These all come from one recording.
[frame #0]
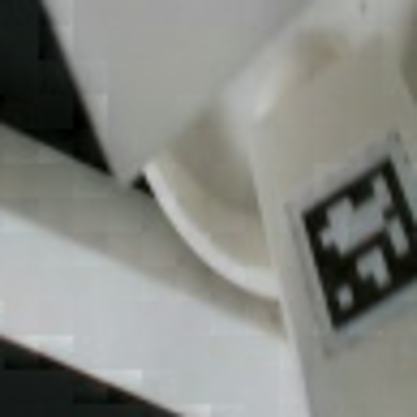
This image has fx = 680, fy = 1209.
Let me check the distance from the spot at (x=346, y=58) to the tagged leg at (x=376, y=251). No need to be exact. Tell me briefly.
Best guess: 0.04 metres.

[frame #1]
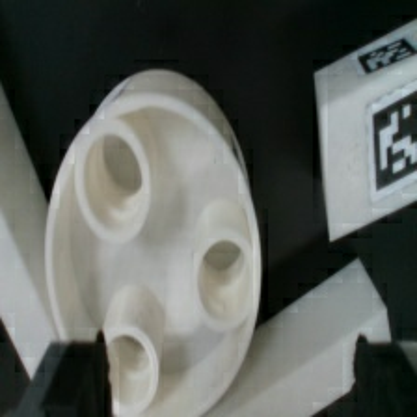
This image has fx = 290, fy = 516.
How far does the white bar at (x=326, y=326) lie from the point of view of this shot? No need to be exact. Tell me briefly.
Approximately 0.16 metres.

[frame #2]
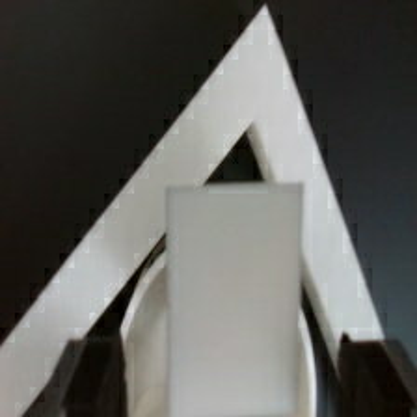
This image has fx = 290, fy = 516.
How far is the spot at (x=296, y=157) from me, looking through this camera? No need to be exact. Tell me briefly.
That's 0.13 metres.

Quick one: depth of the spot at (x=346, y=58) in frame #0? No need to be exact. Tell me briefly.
0.17 metres from the camera.

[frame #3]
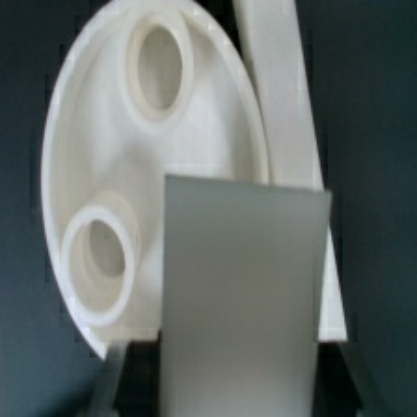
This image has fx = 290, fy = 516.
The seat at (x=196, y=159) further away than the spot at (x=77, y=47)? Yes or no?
Yes

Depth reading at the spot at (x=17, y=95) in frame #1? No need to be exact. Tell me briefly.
It's about 0.15 metres away.

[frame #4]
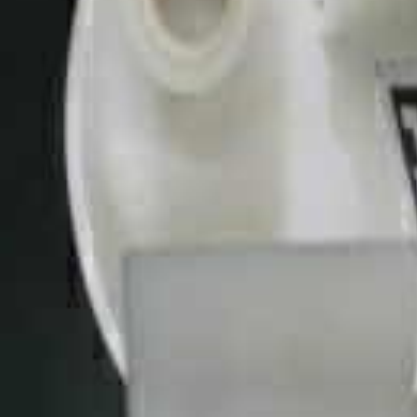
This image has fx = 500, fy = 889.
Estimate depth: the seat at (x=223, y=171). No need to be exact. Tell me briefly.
Somewhere near 0.14 metres.

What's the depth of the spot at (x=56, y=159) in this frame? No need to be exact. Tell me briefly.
The depth is 0.15 metres.

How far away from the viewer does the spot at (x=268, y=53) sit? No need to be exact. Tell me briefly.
Close to 0.14 metres.

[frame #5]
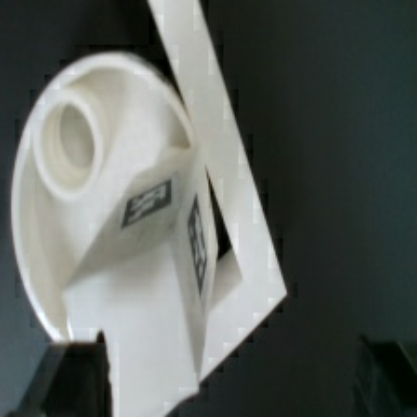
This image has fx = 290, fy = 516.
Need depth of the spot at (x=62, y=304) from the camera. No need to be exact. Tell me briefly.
It's 0.17 metres away.

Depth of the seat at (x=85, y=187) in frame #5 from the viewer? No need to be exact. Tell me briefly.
0.15 metres.

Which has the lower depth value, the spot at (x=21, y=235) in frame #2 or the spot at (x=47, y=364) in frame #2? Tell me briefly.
Closer: the spot at (x=47, y=364) in frame #2

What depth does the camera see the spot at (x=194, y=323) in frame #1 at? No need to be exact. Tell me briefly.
It's 0.17 metres away.

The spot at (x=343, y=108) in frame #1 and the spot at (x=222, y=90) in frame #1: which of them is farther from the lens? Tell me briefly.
It would be the spot at (x=222, y=90) in frame #1.

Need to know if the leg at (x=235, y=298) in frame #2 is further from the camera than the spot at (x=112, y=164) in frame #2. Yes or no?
No

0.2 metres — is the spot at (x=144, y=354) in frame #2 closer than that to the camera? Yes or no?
Yes

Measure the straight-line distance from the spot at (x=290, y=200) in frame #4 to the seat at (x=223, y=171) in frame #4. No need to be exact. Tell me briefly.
About 0.02 metres, straight-line.

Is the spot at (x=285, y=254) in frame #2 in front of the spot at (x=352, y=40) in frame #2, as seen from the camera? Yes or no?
Yes

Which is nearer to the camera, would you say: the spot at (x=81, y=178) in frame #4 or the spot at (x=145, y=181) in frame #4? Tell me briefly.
the spot at (x=81, y=178) in frame #4

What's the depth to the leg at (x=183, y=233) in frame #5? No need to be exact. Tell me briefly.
0.11 metres.

